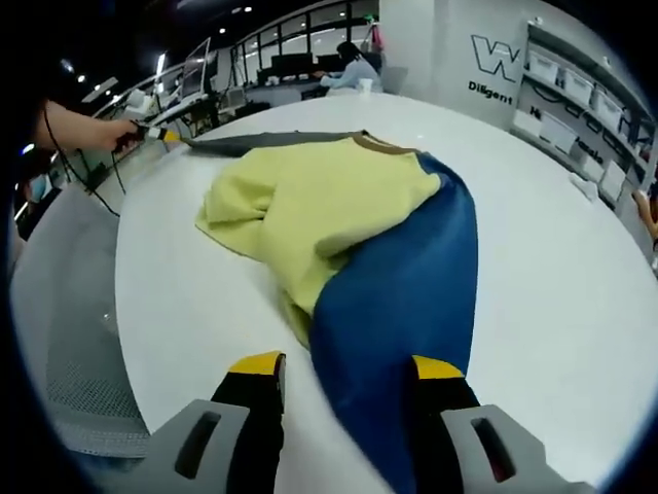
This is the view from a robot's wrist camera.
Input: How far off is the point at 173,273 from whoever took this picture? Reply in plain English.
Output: The distance between the lens and the point at 173,273 is 16.7 cm.
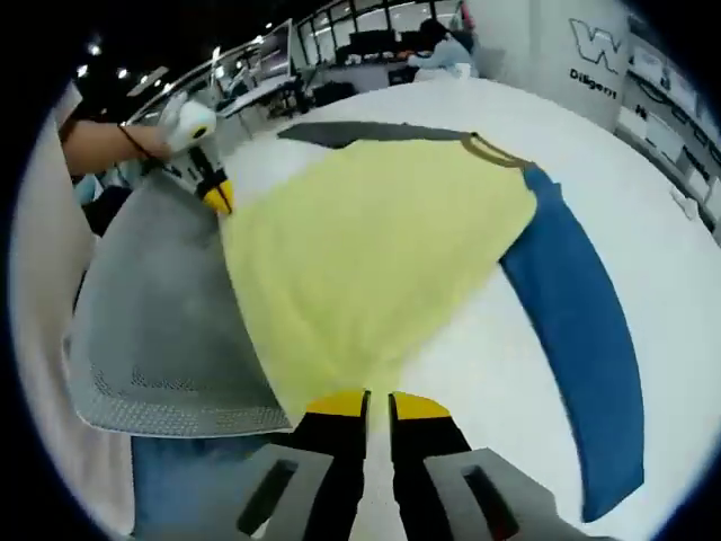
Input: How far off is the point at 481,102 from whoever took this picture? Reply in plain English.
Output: The distance between the lens and the point at 481,102 is 47.8 cm.
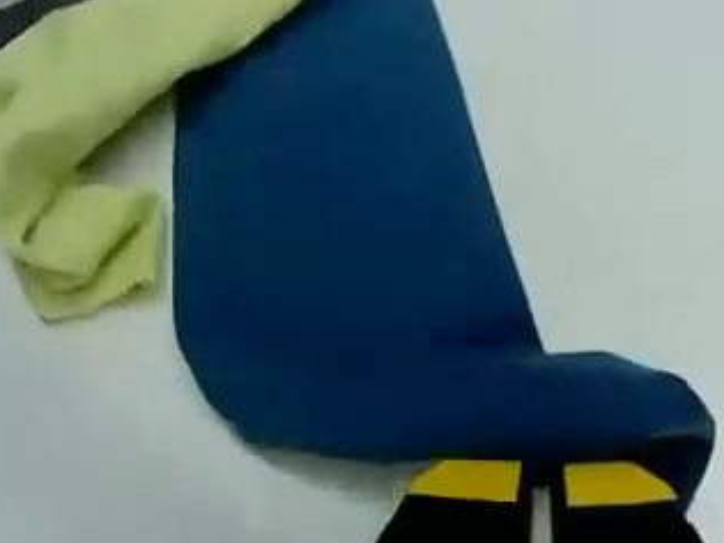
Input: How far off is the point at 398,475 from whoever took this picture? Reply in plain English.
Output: The distance between the lens and the point at 398,475 is 12.1 cm.
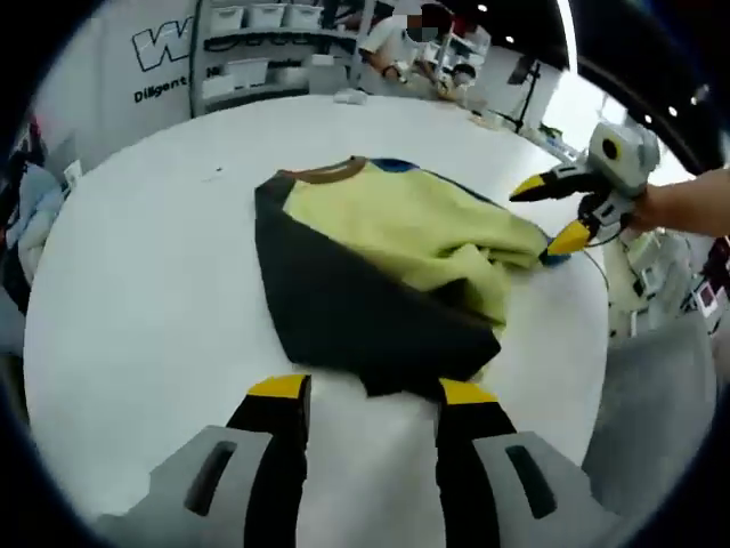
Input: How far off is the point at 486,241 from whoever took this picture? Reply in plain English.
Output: The distance between the lens and the point at 486,241 is 21.4 cm.
